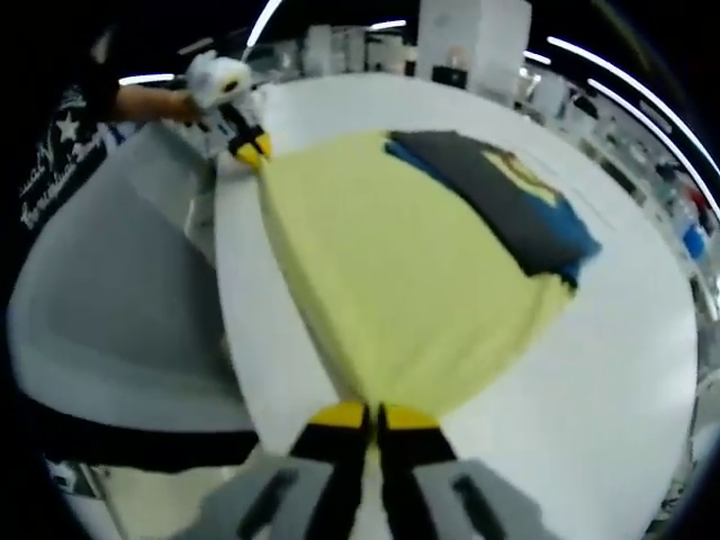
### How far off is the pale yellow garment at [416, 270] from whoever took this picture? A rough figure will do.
About 174 millimeters.

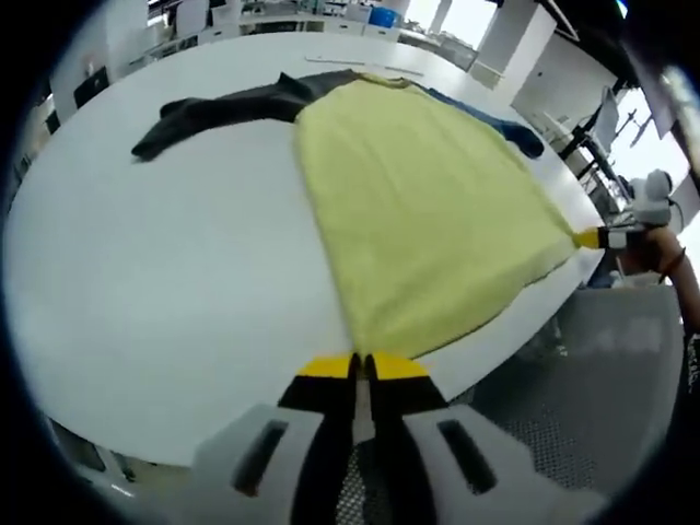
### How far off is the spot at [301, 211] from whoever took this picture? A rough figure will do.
About 165 millimeters.

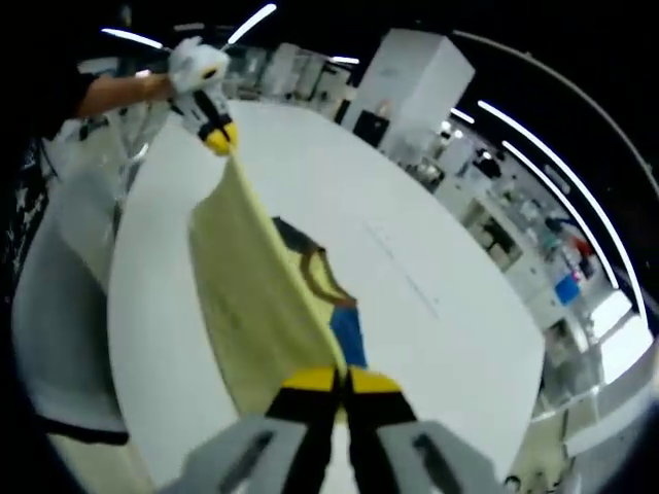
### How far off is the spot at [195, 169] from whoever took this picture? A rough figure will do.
About 442 millimeters.

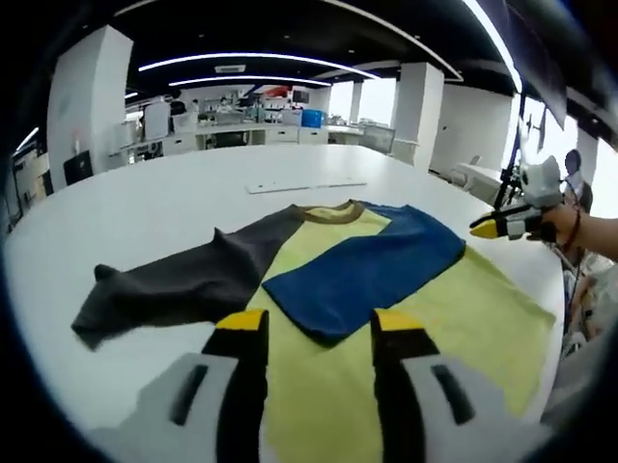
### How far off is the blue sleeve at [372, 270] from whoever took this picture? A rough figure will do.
About 222 millimeters.

